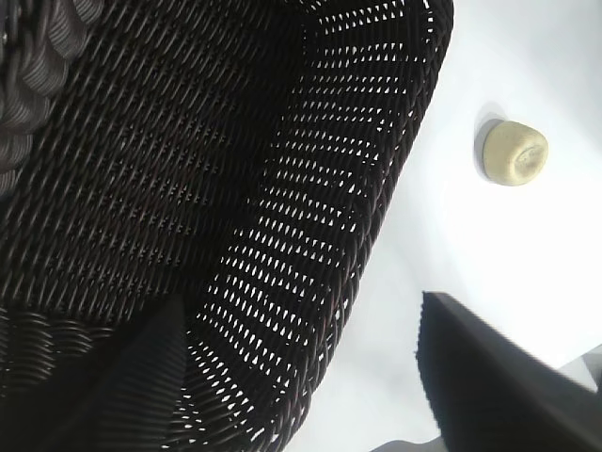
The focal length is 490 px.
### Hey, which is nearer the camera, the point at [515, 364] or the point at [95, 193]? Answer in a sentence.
For the point at [515, 364] versus the point at [95, 193], closer to the camera is the point at [515, 364].

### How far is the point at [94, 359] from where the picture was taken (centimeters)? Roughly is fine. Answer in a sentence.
Looking through the camera, the point at [94, 359] is about 8 cm away.

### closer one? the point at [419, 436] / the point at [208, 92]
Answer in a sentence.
Of the two, the point at [419, 436] and the point at [208, 92], the one nearest the camera is the point at [208, 92].

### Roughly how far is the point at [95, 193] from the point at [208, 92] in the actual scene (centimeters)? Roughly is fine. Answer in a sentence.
The real-world distance between the point at [95, 193] and the point at [208, 92] is approximately 9 cm.

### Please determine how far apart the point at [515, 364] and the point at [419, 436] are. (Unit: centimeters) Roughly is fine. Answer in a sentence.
The Euclidean distance from the point at [515, 364] to the point at [419, 436] measures 47 cm.

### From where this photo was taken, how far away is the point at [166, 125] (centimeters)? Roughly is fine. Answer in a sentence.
The range from the camera to the point at [166, 125] is 29 cm.

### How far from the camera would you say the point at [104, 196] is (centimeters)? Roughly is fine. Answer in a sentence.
Looking through the camera, the point at [104, 196] is about 28 cm away.

